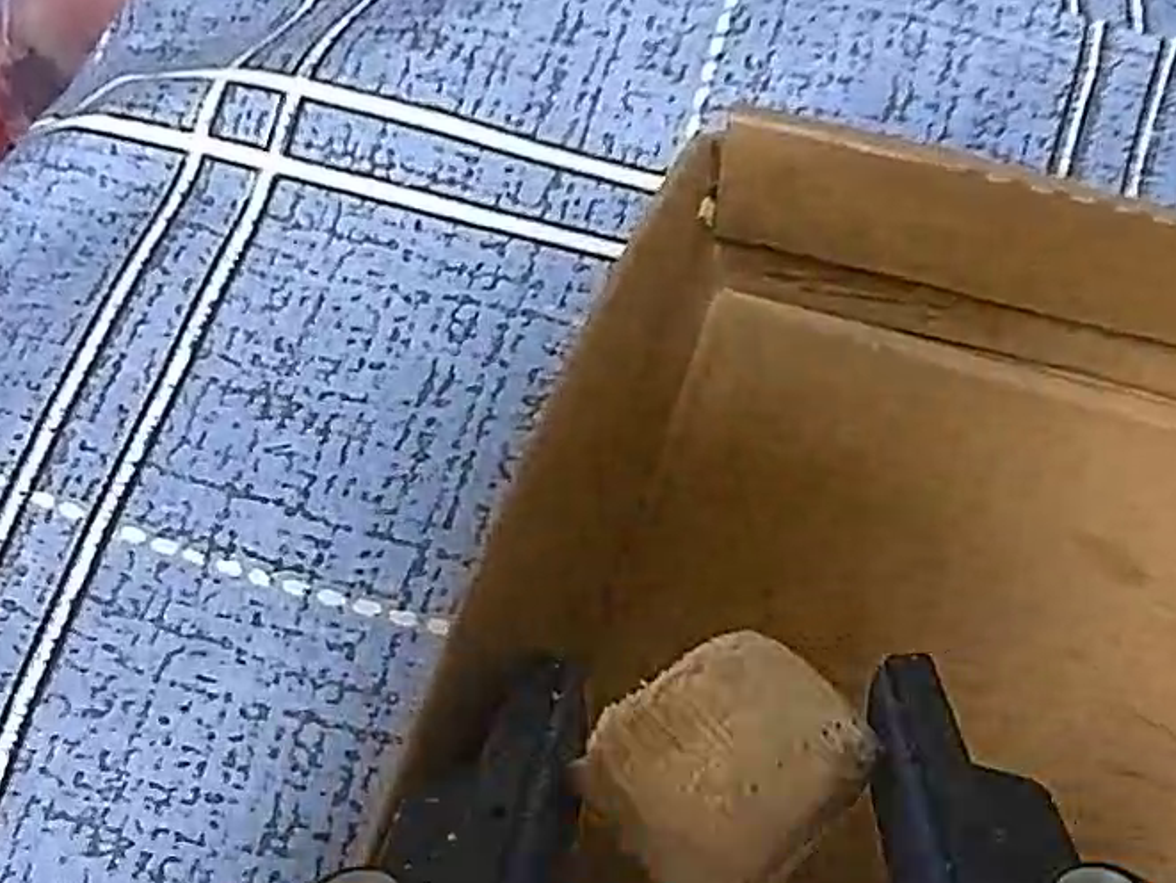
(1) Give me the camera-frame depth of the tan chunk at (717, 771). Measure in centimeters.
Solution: Close to 9.6 cm.
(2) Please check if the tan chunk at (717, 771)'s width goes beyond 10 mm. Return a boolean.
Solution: true
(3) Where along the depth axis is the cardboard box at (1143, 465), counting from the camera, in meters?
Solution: The depth is 0.168 m.
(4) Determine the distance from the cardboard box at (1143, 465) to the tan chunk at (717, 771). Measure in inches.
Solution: roughly 4.0 in
